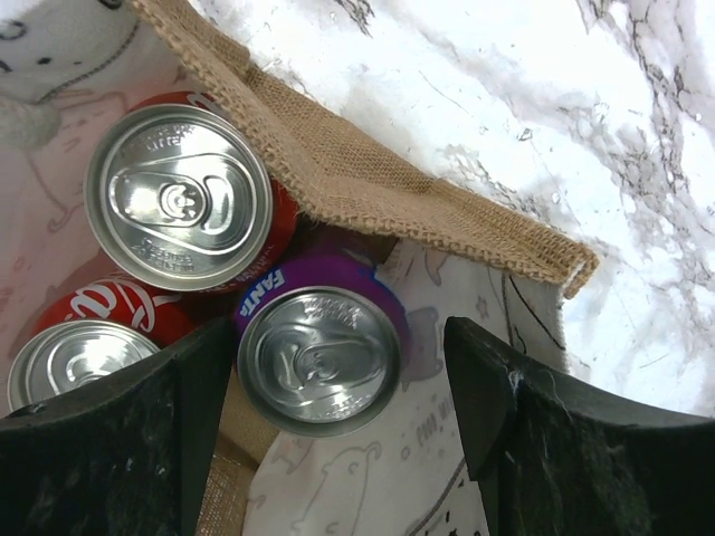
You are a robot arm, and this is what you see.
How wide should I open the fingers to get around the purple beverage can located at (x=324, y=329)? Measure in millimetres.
Around 57 millimetres
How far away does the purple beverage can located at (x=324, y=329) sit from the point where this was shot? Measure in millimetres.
Around 137 millimetres
